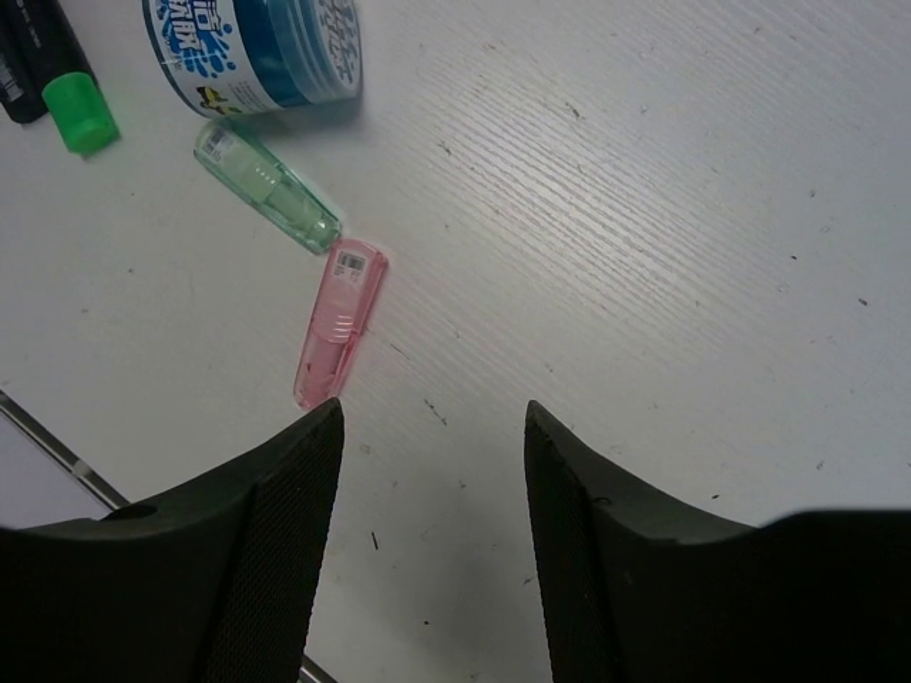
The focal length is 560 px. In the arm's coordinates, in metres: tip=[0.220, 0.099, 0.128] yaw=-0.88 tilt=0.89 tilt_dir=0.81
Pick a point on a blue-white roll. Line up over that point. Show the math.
Blue-white roll: pixel (256, 59)
Going straight down, the gripper lands at: (480, 383)
Offset right in the picture ≈ -0.086 m
Offset up in the picture ≈ 0.133 m
Picture right, in the arm's axes = (cos(yaw), sin(yaw)) = (cos(-0.88), sin(-0.88)) = (0.637, -0.771)
Picture up, in the arm's axes = (-sin(yaw), cos(yaw)) = (0.771, 0.637)
Move = offset right × picture right + offset up × picture up = -0.086 × (0.637, -0.771) + 0.133 × (0.771, 0.637) = (0.048, 0.151) m
New position = tip + move = (0.220, 0.099) + (0.048, 0.151) = (0.268, 0.250) m
Length of the move = √(0.048² + 0.151²) = 0.158 m
Lined up before moving (within 0.02 m)? 0.158 ≥ 0.02, so no
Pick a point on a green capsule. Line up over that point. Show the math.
Green capsule: pixel (268, 185)
Going straight down, the gripper lands at: (480, 383)
Offset right in the picture ≈ -0.101 m
Offset up in the picture ≈ 0.094 m
Picture right, in the arm's axes = (cos(yaw), sin(yaw)) = (cos(-0.88), sin(-0.88)) = (0.637, -0.771)
Picture up, in the arm's axes = (-sin(yaw), cos(yaw)) = (0.771, 0.637)
Move = offset right × picture right + offset up × picture up = -0.101 × (0.637, -0.771) + 0.094 × (0.771, 0.637) = (0.008, 0.138) m
New position = tip + move = (0.220, 0.099) + (0.008, 0.138) = (0.228, 0.237) m
Length of the move = √(0.008² + 0.138²) = 0.138 m
Lined up before moving (within 0.02 m)? 0.138 ≥ 0.02, so no
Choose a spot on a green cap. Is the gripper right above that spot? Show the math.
Green cap: pixel (79, 114)
Going straight down, the gripper lands at: (480, 383)
Offset right in the picture ≈ -0.201 m
Offset up in the picture ≈ 0.132 m
Picture right, in the arm's axes = (cos(yaw), sin(yaw)) = (cos(-0.88), sin(-0.88)) = (0.637, -0.771)
Picture up, in the arm's axes = (-sin(yaw), cos(yaw)) = (0.771, 0.637)
Move = offset right × picture right + offset up × picture up = -0.201 × (0.637, -0.771) + 0.132 × (0.771, 0.637) = (-0.026, 0.239) m
New position = tip + move = (0.220, 0.099) + (-0.026, 0.239) = (0.194, 0.338) m
Length of the move = √((-0.026)² + 0.239²) = 0.240 m
Lined up (within 0.02 m)? 0.240 ≥ 0.02, so no
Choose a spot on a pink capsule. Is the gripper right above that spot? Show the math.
Pink capsule: pixel (340, 325)
Going straight down, the gripper lands at: (480, 383)
Offset right in the picture ≈ -0.064 m
Offset up in the picture ≈ 0.027 m
Picture right, in the arm's axes = (cos(yaw), sin(yaw)) = (cos(-0.88), sin(-0.88)) = (0.637, -0.771)
Picture up, in the arm's axes = (-sin(yaw), cos(yaw)) = (0.771, 0.637)
Move = offset right × picture right + offset up × picture up = -0.064 × (0.637, -0.771) + 0.027 × (0.771, 0.637) = (-0.020, 0.067) m
New position = tip + move = (0.220, 0.099) + (-0.020, 0.067) = (0.200, 0.166) m
Length of the move = √((-0.020)² + 0.067²) = 0.070 m
Lined up (within 0.02 m)? 0.070 ≥ 0.02, so no
